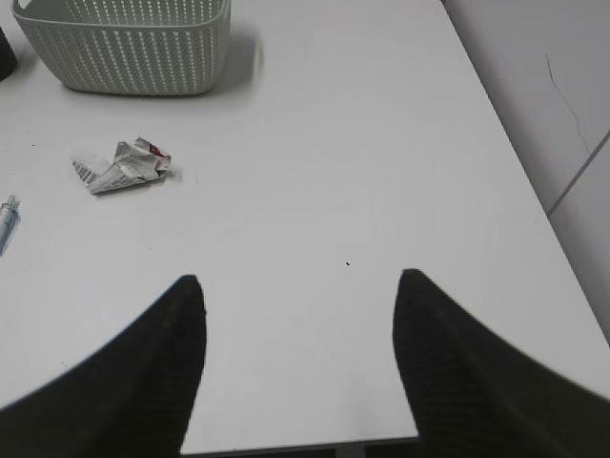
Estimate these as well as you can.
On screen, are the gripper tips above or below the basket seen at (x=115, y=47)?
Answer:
below
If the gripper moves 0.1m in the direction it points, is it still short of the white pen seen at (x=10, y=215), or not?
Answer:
yep
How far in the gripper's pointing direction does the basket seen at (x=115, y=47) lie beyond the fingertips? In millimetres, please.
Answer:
roughly 379mm
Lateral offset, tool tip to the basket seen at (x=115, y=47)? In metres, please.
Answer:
left by 0.171m
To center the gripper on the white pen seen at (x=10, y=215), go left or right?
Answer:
left
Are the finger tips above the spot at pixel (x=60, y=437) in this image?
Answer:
yep
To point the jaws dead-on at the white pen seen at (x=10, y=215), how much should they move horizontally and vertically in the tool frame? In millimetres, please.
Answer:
left by 243mm, down by 95mm
